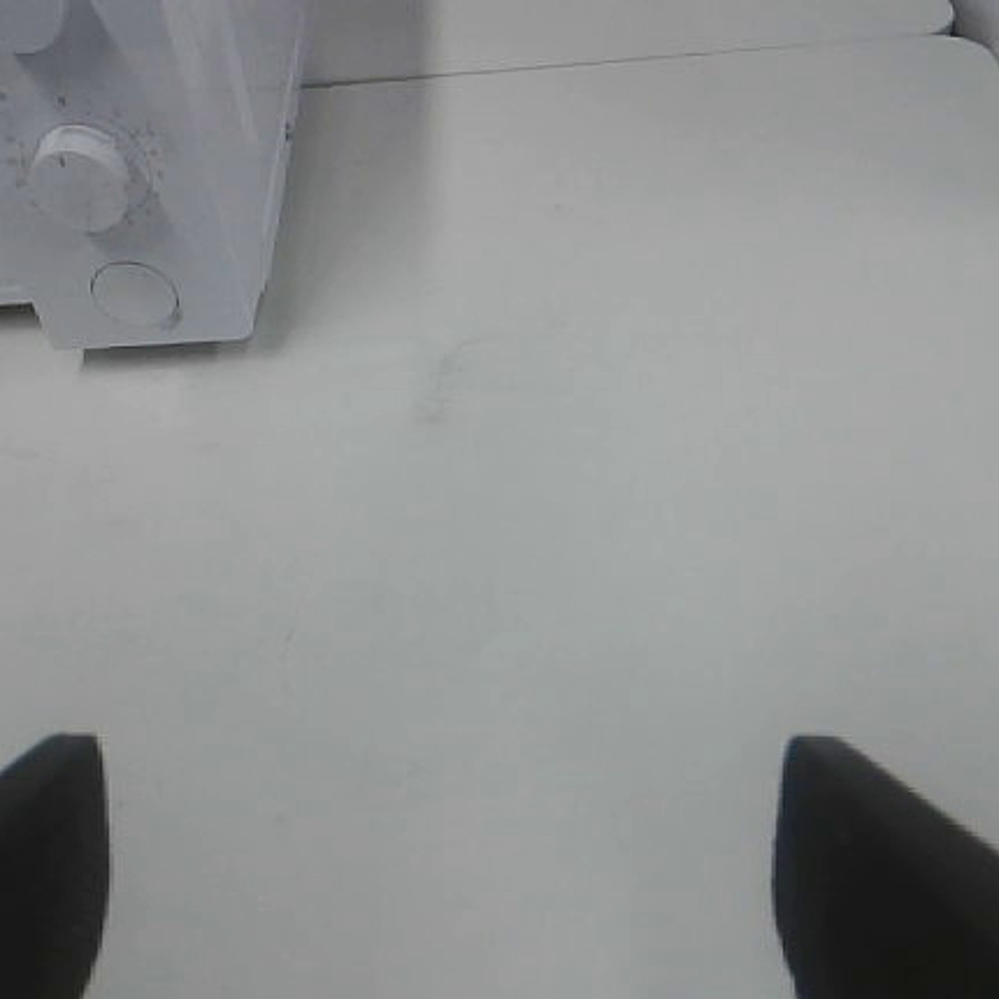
Do you know how far the fingertips are from the microwave seen at 63,156?
Answer: 0.380 meters
